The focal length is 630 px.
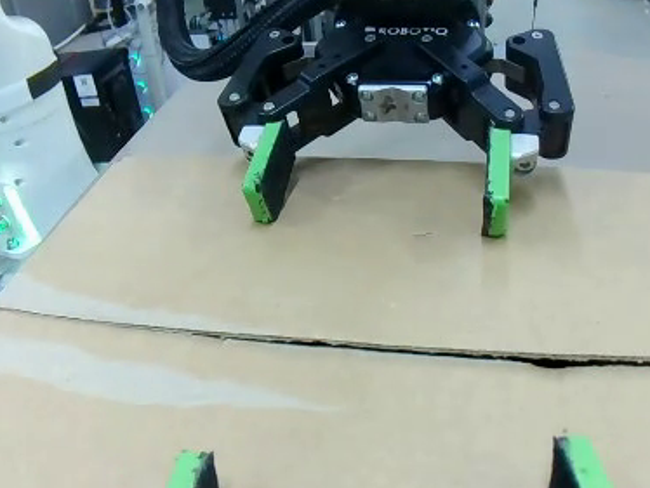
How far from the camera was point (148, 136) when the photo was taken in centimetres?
57.3

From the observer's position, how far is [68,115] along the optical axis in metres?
0.65

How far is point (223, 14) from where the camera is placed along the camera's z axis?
1.98 m

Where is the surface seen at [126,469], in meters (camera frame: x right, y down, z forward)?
(-0.053, 0.059, 0.153)

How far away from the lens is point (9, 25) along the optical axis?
0.54 metres

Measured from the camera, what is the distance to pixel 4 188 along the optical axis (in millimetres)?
617

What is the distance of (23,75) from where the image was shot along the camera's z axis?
569 mm

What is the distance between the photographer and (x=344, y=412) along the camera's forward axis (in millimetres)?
171

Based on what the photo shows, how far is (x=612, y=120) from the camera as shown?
53.0 centimetres

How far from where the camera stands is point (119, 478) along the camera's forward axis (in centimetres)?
15.1
